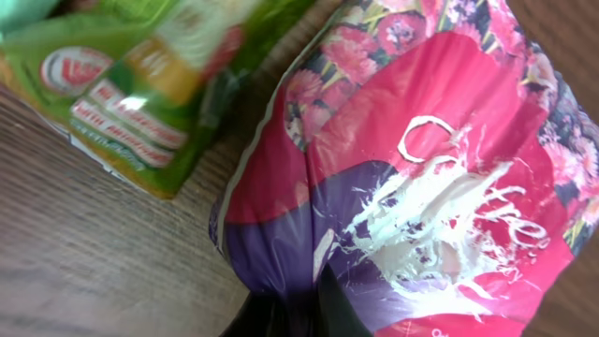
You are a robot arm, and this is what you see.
Prompt: Report the depth value at point [106, 59]. A rough figure will do. Don't use digits.
Response: Seventy-three millimetres.

Prompt: whats closer to the camera point [184, 27] or point [200, 247]
Response: Point [184, 27].

Prompt: distance camera point [146, 277]
A rough figure will do. Don't use digits.
Response: One hundred twenty-seven millimetres.

Prompt: Calculate the distance from point [111, 323] to point [200, 247]. A rough figure will do. Don't use digits.
Response: Forty-nine millimetres.

Prompt: Point [161, 259] — depth? A rough figure will do. Don't use digits.
Response: One hundred twenty-seven millimetres.

Prompt: Is point [111, 323] at less than 87 millimetres from the camera? (yes/no)
Response: No.

